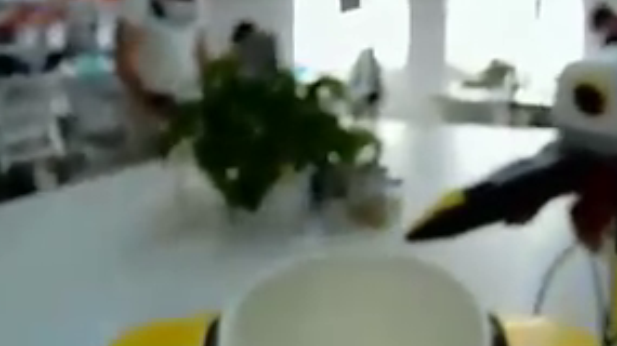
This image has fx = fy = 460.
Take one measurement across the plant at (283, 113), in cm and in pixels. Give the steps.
Physical size ≈ 29.4 cm
Opposite edges: (193, 152), (344, 88)
Size in the image = √((344 - 193)² + (152 - 88)²) = 164 px
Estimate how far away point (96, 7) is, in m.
4.915
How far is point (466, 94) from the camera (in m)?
3.482
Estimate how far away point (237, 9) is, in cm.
619.9
